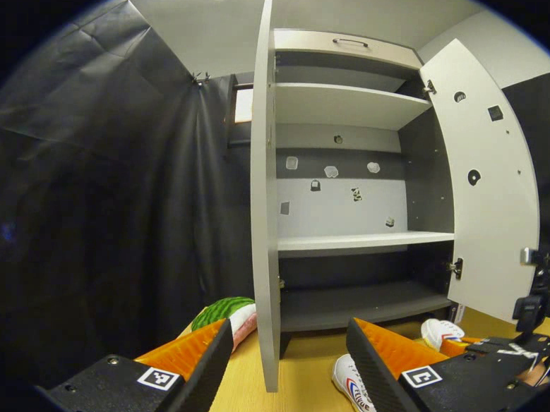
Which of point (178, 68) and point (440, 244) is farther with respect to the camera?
point (178, 68)

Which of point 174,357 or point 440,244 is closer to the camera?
point 174,357

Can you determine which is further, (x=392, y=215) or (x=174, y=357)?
(x=392, y=215)

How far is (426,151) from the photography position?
0.568 meters

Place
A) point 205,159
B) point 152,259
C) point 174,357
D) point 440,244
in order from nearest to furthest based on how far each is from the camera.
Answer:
1. point 174,357
2. point 440,244
3. point 152,259
4. point 205,159

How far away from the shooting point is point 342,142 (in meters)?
0.748

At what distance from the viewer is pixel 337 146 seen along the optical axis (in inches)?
29.45

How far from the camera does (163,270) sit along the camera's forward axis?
0.736 meters

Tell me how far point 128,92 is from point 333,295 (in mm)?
982

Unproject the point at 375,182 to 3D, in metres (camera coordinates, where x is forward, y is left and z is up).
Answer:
(0.735, -0.353, 0.100)

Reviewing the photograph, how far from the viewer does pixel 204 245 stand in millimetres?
959

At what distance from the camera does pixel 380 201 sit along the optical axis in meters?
0.731

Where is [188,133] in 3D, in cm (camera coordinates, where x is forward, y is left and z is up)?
(101.3, 42.7, 41.3)

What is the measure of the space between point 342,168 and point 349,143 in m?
0.115

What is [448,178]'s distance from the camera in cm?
46.9

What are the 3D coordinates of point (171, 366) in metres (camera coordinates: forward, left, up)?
(0.074, 0.052, -0.086)

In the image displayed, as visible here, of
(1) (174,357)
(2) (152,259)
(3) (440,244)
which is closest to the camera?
(1) (174,357)

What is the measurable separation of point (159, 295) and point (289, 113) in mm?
846

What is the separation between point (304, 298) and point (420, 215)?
47.8 cm

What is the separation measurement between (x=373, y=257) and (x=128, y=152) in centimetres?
89.9

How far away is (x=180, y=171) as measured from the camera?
937 mm

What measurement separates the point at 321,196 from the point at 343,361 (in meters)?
0.560

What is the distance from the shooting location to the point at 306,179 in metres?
0.742
